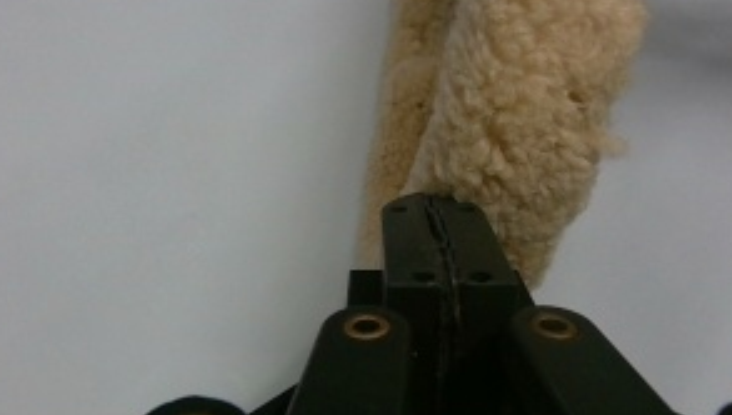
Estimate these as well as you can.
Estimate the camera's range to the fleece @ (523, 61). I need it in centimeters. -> approximately 11.0 centimeters
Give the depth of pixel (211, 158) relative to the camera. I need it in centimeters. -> approximately 23.6 centimeters
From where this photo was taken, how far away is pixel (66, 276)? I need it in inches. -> approximately 7.8 inches
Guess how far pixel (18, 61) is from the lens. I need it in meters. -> approximately 0.288 meters
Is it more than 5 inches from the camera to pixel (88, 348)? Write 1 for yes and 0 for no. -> 1
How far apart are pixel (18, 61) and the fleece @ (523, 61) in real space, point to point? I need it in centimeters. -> approximately 28.3 centimeters
